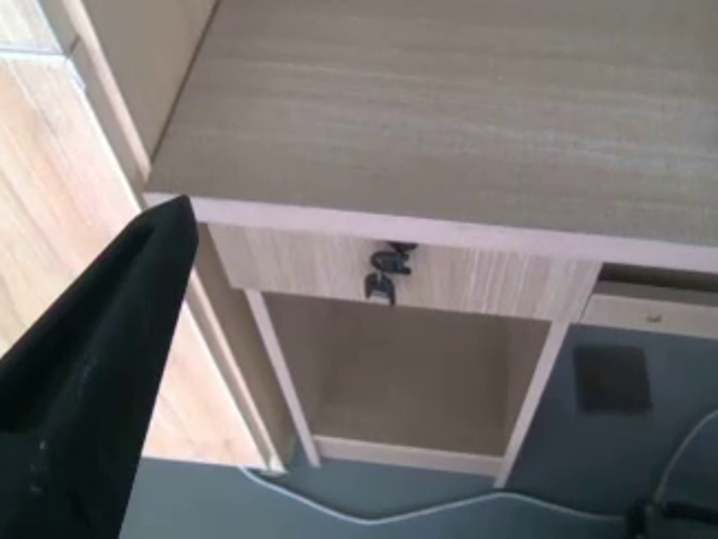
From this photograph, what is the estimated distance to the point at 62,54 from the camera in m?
0.390

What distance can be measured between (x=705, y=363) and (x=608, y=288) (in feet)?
2.383

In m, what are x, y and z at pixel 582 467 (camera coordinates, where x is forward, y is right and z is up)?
(1.075, 0.335, -0.296)

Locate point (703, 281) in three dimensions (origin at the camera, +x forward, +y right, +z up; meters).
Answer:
(0.540, 0.264, -0.010)

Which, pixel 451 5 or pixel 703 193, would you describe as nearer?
pixel 703 193

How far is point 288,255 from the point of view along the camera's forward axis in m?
0.549

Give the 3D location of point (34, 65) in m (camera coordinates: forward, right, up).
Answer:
(0.401, -0.175, 0.111)

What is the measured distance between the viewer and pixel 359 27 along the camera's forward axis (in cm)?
56.3

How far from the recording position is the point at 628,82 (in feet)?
1.720

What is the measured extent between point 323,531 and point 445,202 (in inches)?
28.79

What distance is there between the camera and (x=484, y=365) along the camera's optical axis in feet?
3.398

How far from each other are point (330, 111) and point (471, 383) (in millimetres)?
607

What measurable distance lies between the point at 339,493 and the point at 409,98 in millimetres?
726

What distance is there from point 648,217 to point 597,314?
133 millimetres

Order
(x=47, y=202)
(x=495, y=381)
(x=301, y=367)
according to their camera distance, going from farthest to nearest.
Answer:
(x=495, y=381) → (x=301, y=367) → (x=47, y=202)

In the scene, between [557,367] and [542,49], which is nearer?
[542,49]

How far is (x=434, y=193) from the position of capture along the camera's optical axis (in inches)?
18.53

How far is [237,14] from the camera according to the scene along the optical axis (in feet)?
1.887

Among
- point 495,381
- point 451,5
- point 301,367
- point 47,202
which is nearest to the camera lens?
point 47,202

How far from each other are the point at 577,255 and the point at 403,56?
0.203 meters

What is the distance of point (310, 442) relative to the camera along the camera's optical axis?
1021 mm

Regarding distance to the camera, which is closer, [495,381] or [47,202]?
[47,202]

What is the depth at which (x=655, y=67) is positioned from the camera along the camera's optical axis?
1.748 feet
